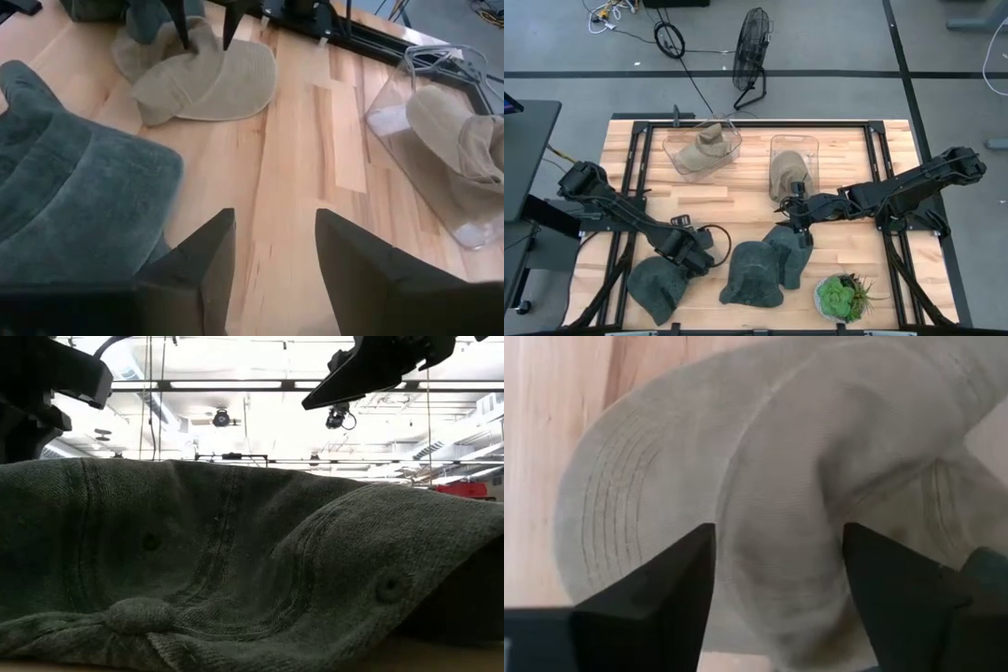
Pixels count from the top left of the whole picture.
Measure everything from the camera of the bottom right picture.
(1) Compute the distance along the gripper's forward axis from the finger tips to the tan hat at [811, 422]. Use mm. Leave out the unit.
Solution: 10
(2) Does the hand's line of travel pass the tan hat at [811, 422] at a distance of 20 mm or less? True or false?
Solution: False.
